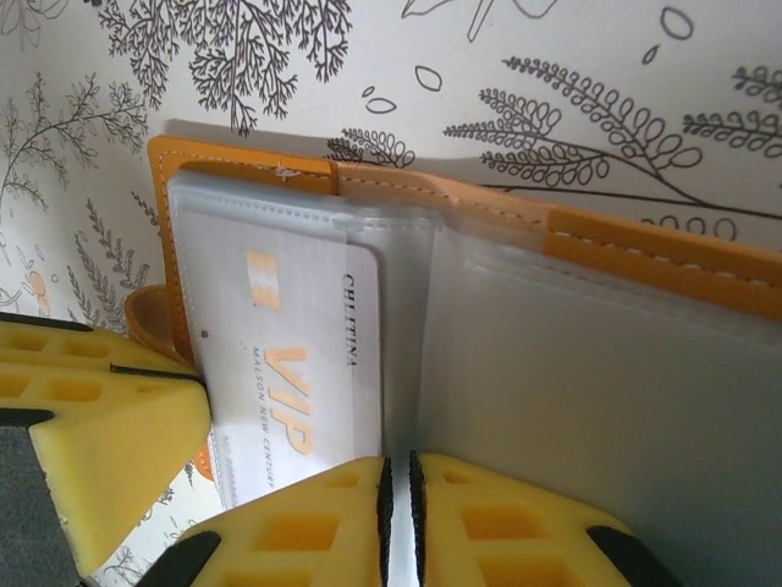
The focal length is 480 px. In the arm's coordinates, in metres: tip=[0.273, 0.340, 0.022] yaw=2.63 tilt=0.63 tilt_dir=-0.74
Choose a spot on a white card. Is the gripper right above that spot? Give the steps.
White card: at (284, 312)
Where the gripper would land: (400, 475)
Error right in the picture ≈ -0.023 m
Error up in the picture ≈ 0.032 m
Picture right, in the arm's axes = (cos(yaw), sin(yaw)) = (cos(2.63), sin(2.63)) = (-0.872, 0.490)
Picture up, in the arm's axes = (-sin(yaw), cos(yaw)) = (-0.490, -0.872)
Move = error right × picture right + error up × picture up = -0.023 × (-0.872, 0.490) + 0.032 × (-0.490, -0.872) = (0.004, -0.039) m
Target = tip + move = (0.273, 0.340) + (0.004, -0.039) = (0.277, 0.301) m
Length of the move = √(0.004² + (-0.039)²) = 0.039 m
Lined up (within 0.02 m)? 0.039 ≥ 0.02, so no
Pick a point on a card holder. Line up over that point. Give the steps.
Card holder: at (584, 355)
Where the gripper would land: (400, 475)
Error right in the picture ≈ 0.032 m
Error up in the picture ≈ 0.034 m
Picture right, in the arm's axes = (cos(yaw), sin(yaw)) = (cos(2.63), sin(2.63)) = (-0.872, 0.490)
Picture up, in the arm's axes = (-sin(yaw), cos(yaw)) = (-0.490, -0.872)
Move = error right × picture right + error up × picture up = 0.032 × (-0.872, 0.490) + 0.034 × (-0.490, -0.872) = (-0.045, -0.014) m
Target = tip + move = (0.273, 0.340) + (-0.045, -0.014) = (0.228, 0.326) m
Length of the move = √((-0.045)² + (-0.014)²) = 0.047 m
Lined up already (within 0.02 m)? 0.047 ≥ 0.02, so no
